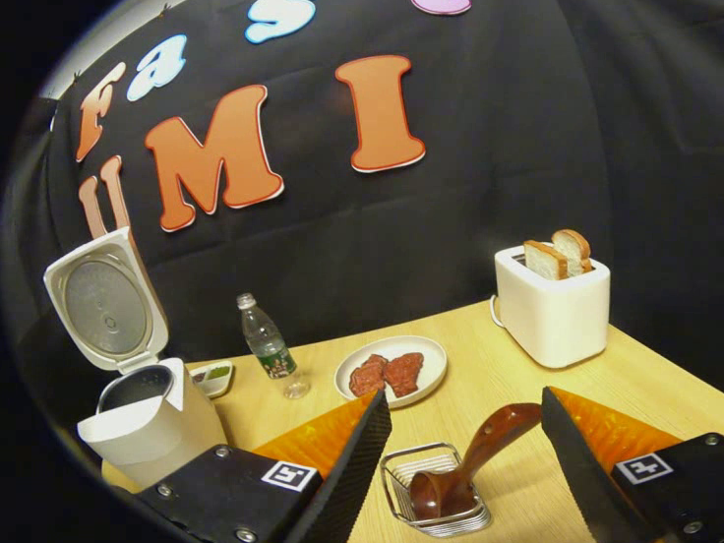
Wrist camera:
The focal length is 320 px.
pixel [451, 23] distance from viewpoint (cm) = 50
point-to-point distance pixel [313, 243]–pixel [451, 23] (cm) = 66
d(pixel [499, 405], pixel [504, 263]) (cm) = 24
